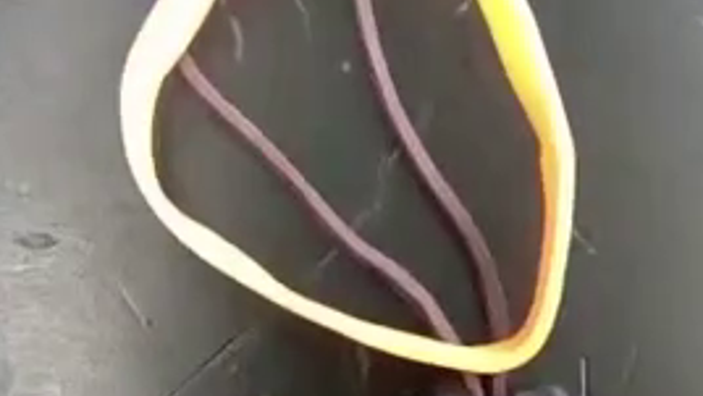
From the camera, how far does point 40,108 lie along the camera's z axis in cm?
10.7

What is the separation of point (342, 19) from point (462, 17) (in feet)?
0.050

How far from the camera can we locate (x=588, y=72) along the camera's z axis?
4.28 inches

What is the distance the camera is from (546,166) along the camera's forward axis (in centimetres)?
10.6

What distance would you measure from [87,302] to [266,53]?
0.037 m

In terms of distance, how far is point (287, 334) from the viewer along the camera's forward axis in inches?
4.09

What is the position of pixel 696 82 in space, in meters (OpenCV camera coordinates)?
(0.045, -0.015, 0.108)

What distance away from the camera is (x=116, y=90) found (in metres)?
0.107

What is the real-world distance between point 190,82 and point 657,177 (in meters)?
0.060

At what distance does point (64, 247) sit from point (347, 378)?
37mm

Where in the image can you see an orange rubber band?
(339, 95)

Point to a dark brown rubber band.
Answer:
(355, 166)

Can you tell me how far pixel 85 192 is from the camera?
4.15 inches

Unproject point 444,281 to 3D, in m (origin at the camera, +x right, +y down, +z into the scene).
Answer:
(0.012, 0.011, 0.106)

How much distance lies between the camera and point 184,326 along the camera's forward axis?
0.341ft

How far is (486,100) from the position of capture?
0.109m
